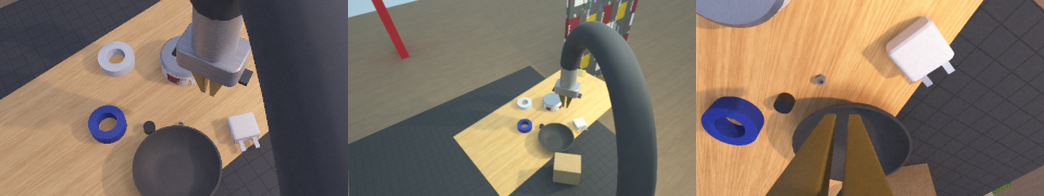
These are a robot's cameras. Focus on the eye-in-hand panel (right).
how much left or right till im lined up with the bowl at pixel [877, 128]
3.0 centimetres to the right.
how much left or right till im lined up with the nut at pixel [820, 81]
3.1 centimetres to the left.
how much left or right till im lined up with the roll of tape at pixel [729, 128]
14.2 centimetres to the left.
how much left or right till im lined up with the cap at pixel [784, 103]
6.8 centimetres to the left.
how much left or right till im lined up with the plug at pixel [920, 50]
5.8 centimetres to the right.
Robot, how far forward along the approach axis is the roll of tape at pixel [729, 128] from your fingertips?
8.0 centimetres.
